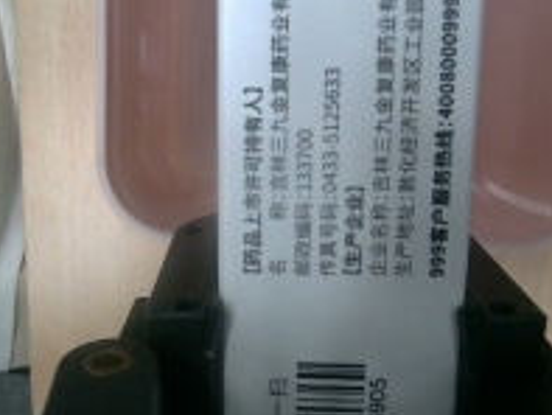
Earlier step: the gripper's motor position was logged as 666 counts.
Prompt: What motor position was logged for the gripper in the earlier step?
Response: 666 counts

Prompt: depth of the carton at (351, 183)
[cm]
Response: 7

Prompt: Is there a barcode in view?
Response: Yes, part of a barcode is visible near the bottom of the photo.

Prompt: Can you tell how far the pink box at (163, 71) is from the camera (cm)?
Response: 29

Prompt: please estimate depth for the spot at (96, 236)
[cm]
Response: 32

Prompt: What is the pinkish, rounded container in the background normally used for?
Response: Holding or sorting items

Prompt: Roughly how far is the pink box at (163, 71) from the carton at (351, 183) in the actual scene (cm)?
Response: 23

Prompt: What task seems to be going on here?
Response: The gripper seems to be holding a white medicine package, perhaps to pick it up or move it.

